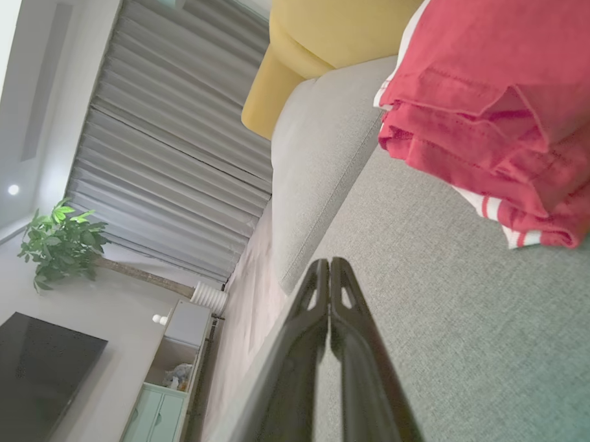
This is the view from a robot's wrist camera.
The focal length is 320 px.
| distance between the surface at (585, 248) and the plant @ (63, 243) | 3.70 m |
| direct distance the surface at (16, 310)–the surface at (59, 83) | 2.12 m |
| the plant @ (63, 243) vs the surface at (16, 310) nearer | the surface at (16, 310) |
| the surface at (59, 83) observed depth | 3.28 m |
| the surface at (98, 378) vs the surface at (56, 420) farther | the surface at (98, 378) |
